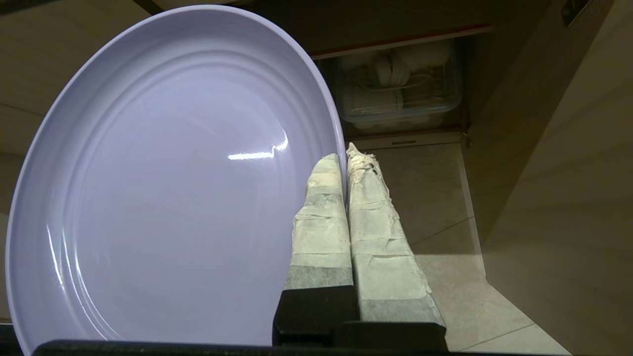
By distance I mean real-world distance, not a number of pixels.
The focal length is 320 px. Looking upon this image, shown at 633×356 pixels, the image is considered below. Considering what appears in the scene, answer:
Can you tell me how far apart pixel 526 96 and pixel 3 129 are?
94.2 cm

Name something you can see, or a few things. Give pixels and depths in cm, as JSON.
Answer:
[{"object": "tiled floor", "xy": [445, 237], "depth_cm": 100.0}, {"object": "red-edged shelf", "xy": [400, 42], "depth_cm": 62.0}, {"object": "lavender dish", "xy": [163, 188], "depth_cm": 17.9}, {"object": "open cabinet door", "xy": [558, 172], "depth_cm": 38.6}]

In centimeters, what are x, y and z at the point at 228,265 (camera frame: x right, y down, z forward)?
(-4.5, 4.4, 16.1)

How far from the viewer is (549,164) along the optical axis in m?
0.405

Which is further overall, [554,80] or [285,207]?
[554,80]

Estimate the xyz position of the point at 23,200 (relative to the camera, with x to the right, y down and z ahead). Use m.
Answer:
(-0.164, 0.012, 0.176)

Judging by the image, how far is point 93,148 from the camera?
0.627 ft

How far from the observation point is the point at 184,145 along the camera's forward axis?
18.0 cm

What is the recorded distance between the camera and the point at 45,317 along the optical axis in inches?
6.32

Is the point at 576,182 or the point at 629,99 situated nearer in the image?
the point at 629,99

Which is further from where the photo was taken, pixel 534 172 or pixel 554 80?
pixel 534 172

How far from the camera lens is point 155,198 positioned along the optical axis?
17.9 cm

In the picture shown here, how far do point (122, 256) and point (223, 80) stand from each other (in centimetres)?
11.3

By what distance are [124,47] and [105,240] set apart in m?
0.109

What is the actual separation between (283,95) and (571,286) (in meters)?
0.458

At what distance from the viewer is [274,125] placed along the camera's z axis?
0.164m

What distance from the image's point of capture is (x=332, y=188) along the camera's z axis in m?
0.107

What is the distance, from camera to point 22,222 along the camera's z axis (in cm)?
17.3
